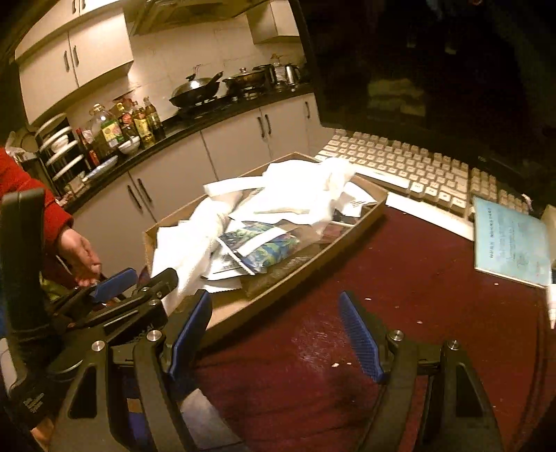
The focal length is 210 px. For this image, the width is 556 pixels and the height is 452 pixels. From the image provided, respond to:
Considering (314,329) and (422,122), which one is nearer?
(314,329)

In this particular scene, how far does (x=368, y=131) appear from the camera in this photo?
0.348 meters

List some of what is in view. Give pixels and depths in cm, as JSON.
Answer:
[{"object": "folded white cloth", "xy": [306, 188], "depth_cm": 21.5}, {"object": "keyboard", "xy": [417, 167], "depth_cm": 27.6}, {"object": "knotted white towel", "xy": [202, 243], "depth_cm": 20.7}, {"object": "blue-green printed packet", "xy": [264, 250], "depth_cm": 18.5}, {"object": "shallow cardboard box", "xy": [374, 209], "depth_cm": 22.7}]

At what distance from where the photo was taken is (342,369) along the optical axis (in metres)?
0.146

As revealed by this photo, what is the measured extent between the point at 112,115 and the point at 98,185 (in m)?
0.450

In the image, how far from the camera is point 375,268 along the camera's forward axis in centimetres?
21.4

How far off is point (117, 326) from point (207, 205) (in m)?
0.187

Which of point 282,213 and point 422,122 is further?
point 422,122

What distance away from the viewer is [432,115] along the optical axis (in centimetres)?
23.8

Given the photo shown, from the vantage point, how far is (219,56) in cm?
110.6

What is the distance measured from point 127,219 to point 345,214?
901mm

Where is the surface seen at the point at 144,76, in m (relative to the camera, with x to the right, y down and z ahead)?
(-0.805, -0.968, 0.848)

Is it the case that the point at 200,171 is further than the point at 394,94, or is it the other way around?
the point at 200,171

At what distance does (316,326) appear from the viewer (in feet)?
0.594

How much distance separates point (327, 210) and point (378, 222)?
0.109 metres

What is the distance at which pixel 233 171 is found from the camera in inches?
40.72

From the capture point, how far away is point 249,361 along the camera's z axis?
16.6 centimetres

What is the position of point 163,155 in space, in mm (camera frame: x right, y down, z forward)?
(-474, -335, 773)
